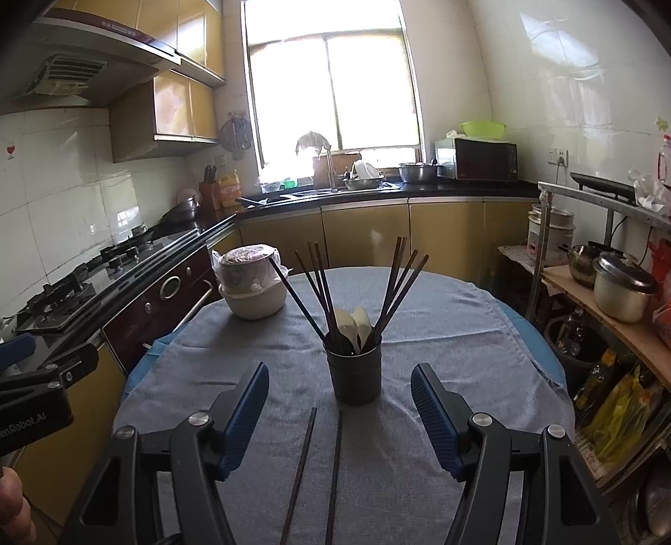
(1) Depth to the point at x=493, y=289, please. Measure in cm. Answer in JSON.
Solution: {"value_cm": 140.5}
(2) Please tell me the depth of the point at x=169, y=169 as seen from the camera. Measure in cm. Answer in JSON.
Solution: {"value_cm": 150.5}
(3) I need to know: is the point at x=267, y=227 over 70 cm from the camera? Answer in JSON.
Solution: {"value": true}
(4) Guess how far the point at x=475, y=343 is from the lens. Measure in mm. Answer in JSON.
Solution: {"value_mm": 457}
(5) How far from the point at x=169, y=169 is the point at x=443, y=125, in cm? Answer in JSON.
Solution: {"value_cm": 190.5}
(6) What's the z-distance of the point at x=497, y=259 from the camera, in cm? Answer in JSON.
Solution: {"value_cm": 135.3}
